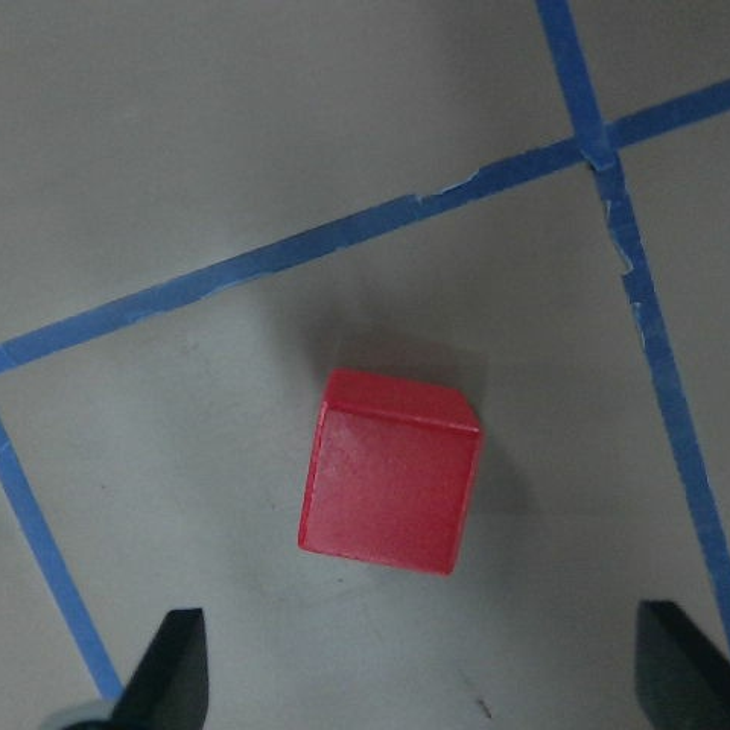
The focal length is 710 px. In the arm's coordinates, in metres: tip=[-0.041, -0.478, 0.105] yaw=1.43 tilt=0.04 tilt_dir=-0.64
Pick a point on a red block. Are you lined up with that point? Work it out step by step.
Red block: at (396, 441)
Where the gripper would land: (407, 532)
Offset right in the picture: about -0.003 m
Offset up in the picture: about 0.029 m
Picture right, in the arm's axes = (cos(yaw), sin(yaw)) = (cos(1.43), sin(1.43)) = (0.140, 0.990)
Picture up, in the arm's axes = (-sin(yaw), cos(yaw)) = (-0.990, 0.140)
Move = offset right * picture right + offset up * picture up = -0.003 * (0.140, 0.990) + 0.029 * (-0.990, 0.140) = (-0.029, 0.001) m
New position = tip + move = (-0.041, -0.478) + (-0.029, 0.001) = (-0.070, -0.477) m
Distance to move = sqrt((-0.029)^2 + 0.001^2) = 0.029 m
Lined up (within 0.02 m)? 0.029 >= 0.02, so no
